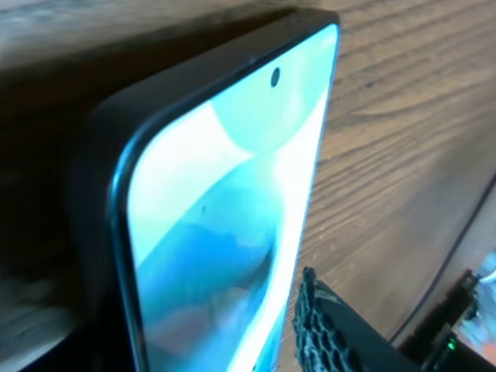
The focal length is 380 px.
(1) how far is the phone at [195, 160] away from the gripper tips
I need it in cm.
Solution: roughly 4.9 cm
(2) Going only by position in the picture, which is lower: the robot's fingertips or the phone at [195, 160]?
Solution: the robot's fingertips
